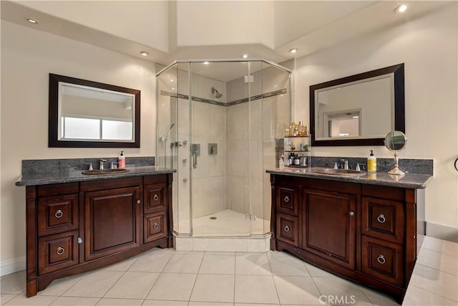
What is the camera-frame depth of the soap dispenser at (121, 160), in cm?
248.0
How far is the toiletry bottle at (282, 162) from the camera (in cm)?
260.2
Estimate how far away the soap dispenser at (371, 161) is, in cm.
202.1
